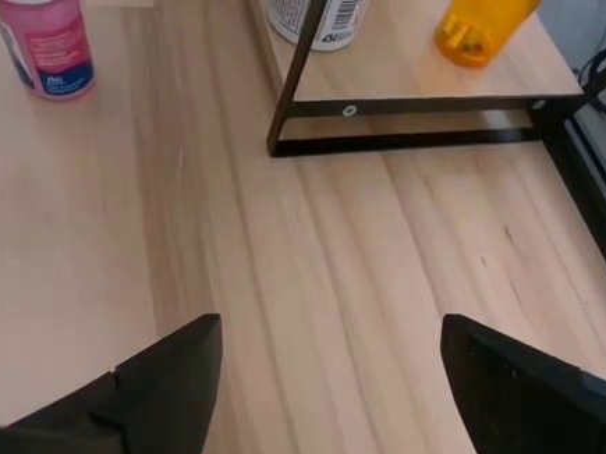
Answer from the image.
### Measured horizontally, which side edge of the photo is a shorter distance from the pink bottle at x=39, y=22: left or right?
Left

### Judged from the camera's view, is the sentence 'the pink bottle at x=39, y=22 is not on the gripper's right' false or true?
True

